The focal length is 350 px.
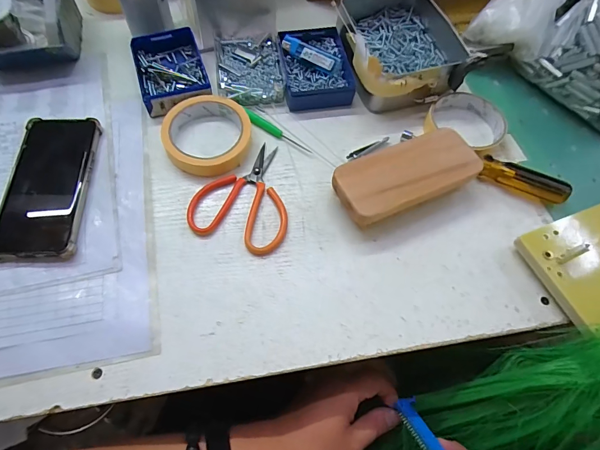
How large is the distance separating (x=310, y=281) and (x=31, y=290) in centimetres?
25.8

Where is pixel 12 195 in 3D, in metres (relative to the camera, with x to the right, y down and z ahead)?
(-0.288, -0.029, 0.327)

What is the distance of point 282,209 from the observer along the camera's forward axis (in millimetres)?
357

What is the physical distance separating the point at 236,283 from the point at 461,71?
0.334 metres

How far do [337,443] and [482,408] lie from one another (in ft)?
0.455

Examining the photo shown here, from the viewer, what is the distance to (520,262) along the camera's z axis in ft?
1.176

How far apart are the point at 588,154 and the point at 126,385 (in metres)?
0.530

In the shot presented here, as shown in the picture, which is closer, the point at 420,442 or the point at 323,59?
the point at 420,442

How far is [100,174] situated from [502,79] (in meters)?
0.492

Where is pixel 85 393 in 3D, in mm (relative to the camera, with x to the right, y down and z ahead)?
(-178, 140, 276)

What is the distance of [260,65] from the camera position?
1.427 ft

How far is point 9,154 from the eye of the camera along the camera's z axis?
1.177 feet

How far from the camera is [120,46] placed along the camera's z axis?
449 mm

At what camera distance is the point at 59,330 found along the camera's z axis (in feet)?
0.963

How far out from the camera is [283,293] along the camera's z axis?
325 millimetres

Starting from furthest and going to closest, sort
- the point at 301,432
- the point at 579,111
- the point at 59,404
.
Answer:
the point at 579,111, the point at 301,432, the point at 59,404

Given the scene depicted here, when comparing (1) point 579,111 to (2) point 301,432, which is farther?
(1) point 579,111

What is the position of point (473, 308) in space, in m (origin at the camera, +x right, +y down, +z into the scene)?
(0.155, 0.076, 0.335)

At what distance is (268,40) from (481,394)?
46.0cm

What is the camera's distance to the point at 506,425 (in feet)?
1.103

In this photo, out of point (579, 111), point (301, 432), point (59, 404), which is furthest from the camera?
point (579, 111)

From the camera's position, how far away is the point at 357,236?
355 mm

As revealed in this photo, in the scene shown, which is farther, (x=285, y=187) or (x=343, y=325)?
(x=285, y=187)
